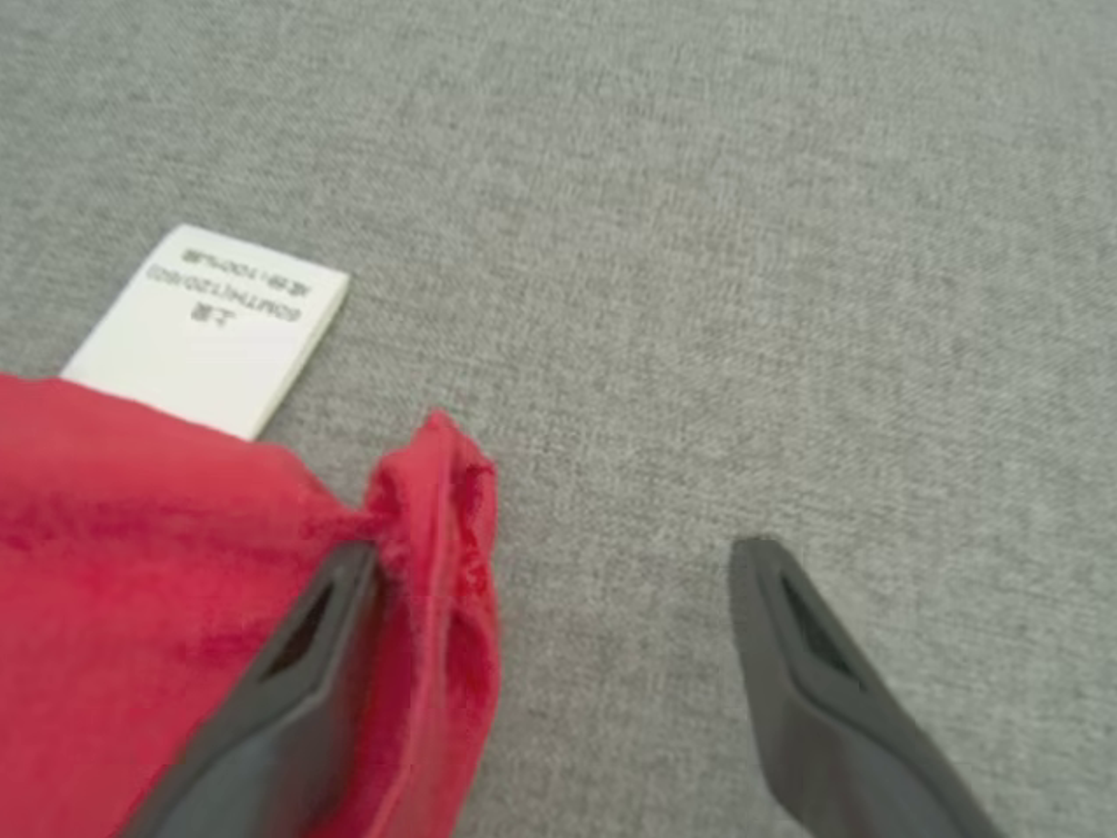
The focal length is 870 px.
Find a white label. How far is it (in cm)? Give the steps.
Pixel: (207, 333)
Edge pixels: (117, 297), (304, 359)
Size in pixels = sqrt((304 - 117)^2 + (359 - 297)^2) = 197 px
True size ≈ 2.8 cm
Depth = focal length * true size / size in pixels = 870 * 2.8 / 197 = 12.4 cm
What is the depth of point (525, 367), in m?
0.123
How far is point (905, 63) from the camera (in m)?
0.165
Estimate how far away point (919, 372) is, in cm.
13.0
